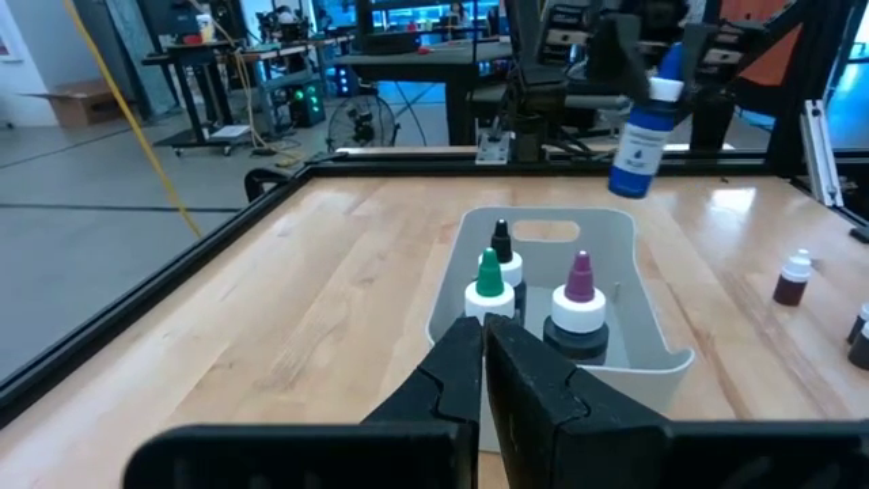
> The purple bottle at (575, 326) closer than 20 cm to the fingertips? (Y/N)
Y
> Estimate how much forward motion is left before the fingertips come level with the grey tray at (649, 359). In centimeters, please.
Looks like 14.5 cm.
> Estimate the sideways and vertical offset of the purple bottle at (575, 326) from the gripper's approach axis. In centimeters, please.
Move 6.2 cm to the right and 6.3 cm down.
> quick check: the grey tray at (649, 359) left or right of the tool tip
Right, no doubt.
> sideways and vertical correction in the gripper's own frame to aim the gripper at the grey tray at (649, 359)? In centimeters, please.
The alignment correction needed for the grey tray at (649, 359) in the tool frame is 12.6 cm to the right and 10.8 cm down.
